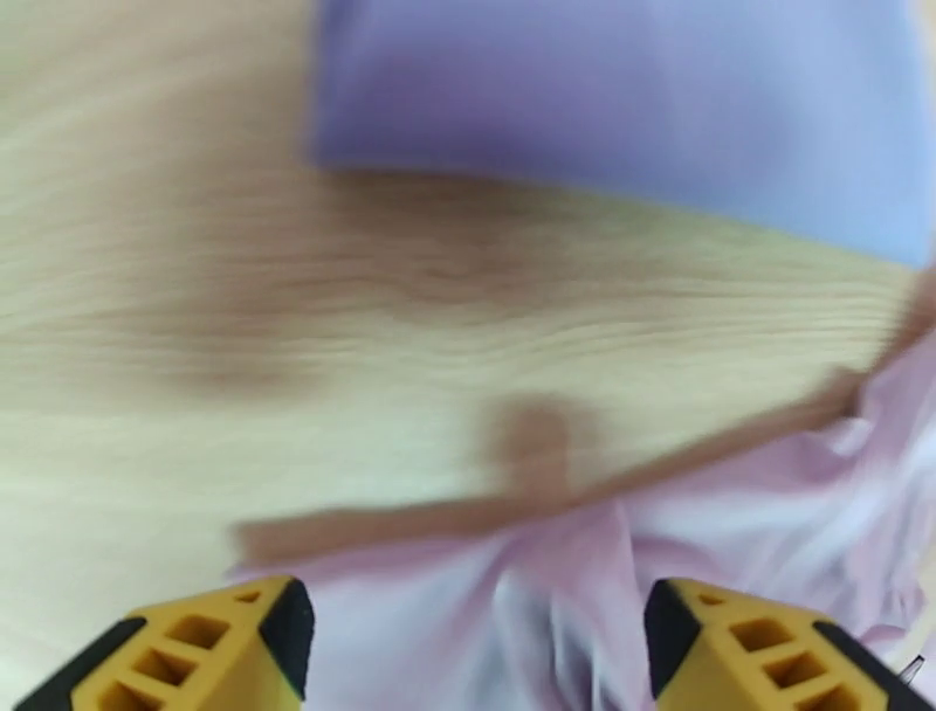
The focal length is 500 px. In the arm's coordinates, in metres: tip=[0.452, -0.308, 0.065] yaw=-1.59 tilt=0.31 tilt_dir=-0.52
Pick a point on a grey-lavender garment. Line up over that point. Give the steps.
Grey-lavender garment: pixel (608, 104)
Going straight down, the gripper lands at: (452, 497)
Error right in the image ≈ 0.032 m
Error up in the image ≈ 0.105 m
Image right, in the arm's axes = (cos(yaw), sin(yaw)) = (cos(-1.59), sin(-1.59)) = (-0.019, -1.000)
Image up, in the arm's axes = (-sin(yaw), cos(yaw)) = (1.000, -0.019)
Move = error right × image right + error up × image up = 0.032 × (-0.019, -1.000) + 0.105 × (1.000, -0.019) = (0.104, -0.034) m
New position = tip + move = (0.452, -0.308) + (0.104, -0.034) = (0.556, -0.342) m
Distance to move = √(0.104² + (-0.034)²) = 0.109 m
Lined up before the move (within 0.02 m)? 0.109 ≥ 0.02, so no
